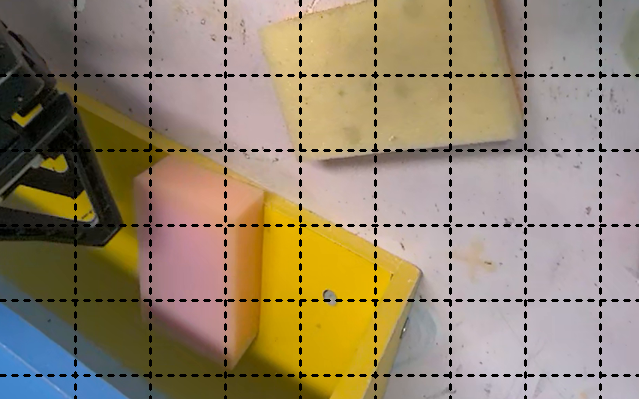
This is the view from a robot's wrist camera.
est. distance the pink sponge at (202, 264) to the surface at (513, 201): 17.3 centimeters
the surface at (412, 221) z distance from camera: 29.2 centimeters
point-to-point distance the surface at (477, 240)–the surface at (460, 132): 6.7 centimeters
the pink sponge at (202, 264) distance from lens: 31.9 centimeters
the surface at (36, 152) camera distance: 21.7 centimeters
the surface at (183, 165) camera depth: 33.2 centimeters
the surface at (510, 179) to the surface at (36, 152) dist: 20.7 centimeters
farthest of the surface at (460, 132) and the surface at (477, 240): the surface at (477, 240)
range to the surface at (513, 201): 26.0 centimeters
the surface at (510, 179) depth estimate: 25.5 centimeters
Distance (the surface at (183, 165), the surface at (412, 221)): 14.2 centimeters
